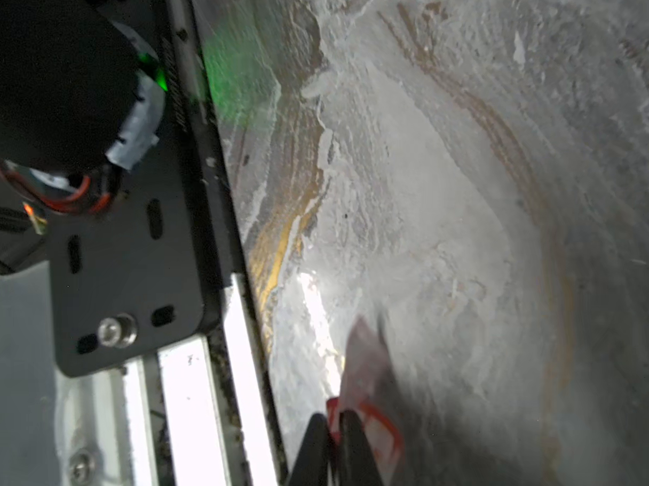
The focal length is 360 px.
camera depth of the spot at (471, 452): 4 in
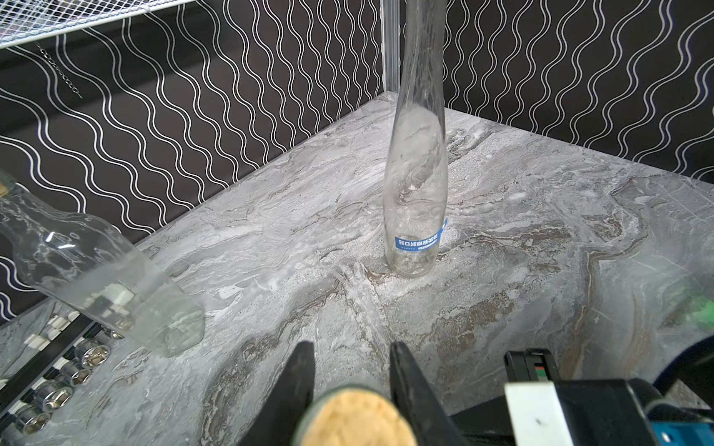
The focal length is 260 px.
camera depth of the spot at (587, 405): 4 in
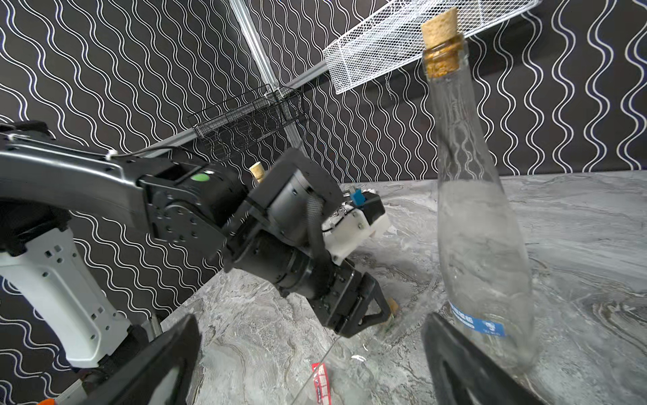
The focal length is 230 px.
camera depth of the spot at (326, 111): 33 in
